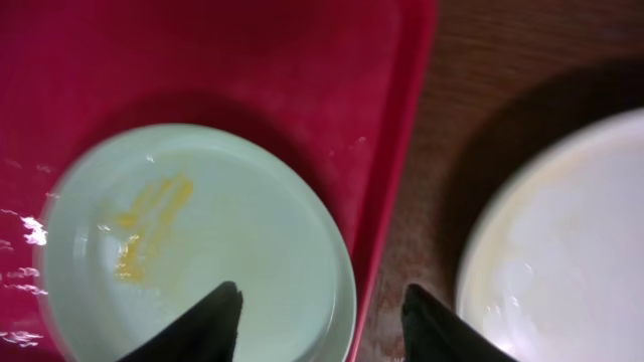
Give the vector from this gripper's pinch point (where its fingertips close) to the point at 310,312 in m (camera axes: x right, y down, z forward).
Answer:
(-0.005, 0.043, 0.096)

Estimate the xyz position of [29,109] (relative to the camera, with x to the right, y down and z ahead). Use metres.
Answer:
(-0.181, -0.044, 0.202)

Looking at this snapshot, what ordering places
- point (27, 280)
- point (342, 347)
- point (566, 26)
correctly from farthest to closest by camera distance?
point (27, 280), point (342, 347), point (566, 26)

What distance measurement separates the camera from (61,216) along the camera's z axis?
0.651 ft

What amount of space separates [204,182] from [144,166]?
0.124ft

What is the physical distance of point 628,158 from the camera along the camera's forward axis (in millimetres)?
156

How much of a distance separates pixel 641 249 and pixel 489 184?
0.08 m

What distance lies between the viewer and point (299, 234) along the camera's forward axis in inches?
7.25

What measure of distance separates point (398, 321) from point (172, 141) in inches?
6.49

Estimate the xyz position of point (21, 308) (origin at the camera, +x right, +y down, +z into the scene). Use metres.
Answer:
(-0.207, 0.089, 0.225)

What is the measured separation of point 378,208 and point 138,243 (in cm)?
14.8

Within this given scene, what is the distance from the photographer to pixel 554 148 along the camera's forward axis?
163mm

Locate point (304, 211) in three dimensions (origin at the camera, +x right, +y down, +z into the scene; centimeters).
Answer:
(-0.8, 1.8, 18.0)

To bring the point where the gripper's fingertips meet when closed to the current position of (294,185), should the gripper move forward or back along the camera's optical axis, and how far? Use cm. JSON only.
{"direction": "forward", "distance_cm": 8.1}

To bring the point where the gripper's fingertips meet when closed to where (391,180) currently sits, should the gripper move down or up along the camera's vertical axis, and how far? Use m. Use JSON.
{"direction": "up", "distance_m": 0.034}

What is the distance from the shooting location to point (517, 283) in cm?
17.3

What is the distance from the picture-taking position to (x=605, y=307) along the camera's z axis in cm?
16.9

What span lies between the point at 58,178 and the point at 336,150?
7.02 inches

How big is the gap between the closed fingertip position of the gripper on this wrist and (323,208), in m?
0.08

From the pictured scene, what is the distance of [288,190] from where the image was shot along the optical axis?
0.584ft

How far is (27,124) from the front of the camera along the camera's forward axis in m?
0.20

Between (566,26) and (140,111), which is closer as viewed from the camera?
(566,26)

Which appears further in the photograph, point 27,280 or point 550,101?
point 27,280

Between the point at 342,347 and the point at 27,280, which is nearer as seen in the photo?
the point at 342,347

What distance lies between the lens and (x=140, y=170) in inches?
7.48

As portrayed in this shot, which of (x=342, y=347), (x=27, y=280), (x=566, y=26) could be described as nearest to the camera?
(x=566, y=26)

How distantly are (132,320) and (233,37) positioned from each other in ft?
0.61
